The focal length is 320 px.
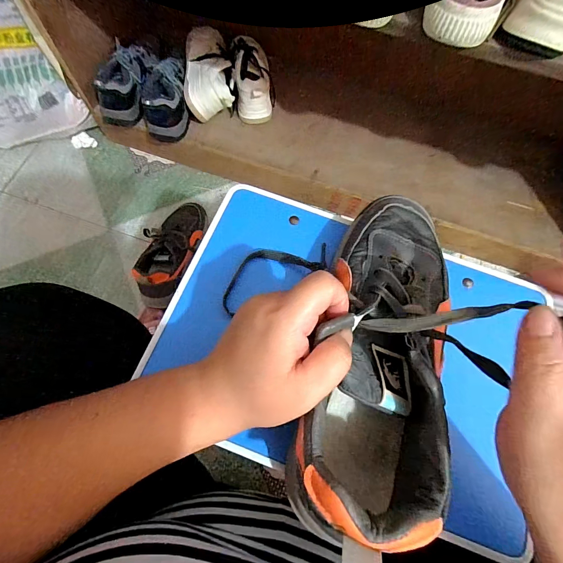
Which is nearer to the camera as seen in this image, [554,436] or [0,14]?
[554,436]

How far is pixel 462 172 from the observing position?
77.3 centimetres

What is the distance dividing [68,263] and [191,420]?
0.74 m

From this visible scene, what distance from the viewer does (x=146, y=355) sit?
0.28m

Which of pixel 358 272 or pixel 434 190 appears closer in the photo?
pixel 358 272

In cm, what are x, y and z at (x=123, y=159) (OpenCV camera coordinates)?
(-42.6, -33.0, 86.8)

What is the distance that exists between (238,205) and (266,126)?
21.29 inches

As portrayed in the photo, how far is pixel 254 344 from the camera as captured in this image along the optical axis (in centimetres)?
18.4

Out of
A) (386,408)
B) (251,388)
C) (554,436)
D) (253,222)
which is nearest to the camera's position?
(554,436)

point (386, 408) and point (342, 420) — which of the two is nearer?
point (386, 408)

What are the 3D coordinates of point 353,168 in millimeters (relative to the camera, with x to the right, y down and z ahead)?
(176, -275, 786)

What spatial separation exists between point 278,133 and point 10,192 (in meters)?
0.69

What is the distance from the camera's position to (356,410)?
0.25 metres

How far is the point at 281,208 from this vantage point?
0.34 meters

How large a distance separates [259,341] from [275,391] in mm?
29

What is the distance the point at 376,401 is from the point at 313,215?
0.20 m

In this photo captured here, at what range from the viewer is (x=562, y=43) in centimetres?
37.9

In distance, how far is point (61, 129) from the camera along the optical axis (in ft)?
2.64

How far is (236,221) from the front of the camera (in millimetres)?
330

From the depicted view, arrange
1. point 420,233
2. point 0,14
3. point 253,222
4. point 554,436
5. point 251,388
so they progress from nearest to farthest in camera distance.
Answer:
1. point 554,436
2. point 251,388
3. point 420,233
4. point 253,222
5. point 0,14

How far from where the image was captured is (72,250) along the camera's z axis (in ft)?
2.53

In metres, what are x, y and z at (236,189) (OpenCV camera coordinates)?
(-0.048, -0.098, 0.343)

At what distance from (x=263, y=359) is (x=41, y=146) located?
1.00 meters
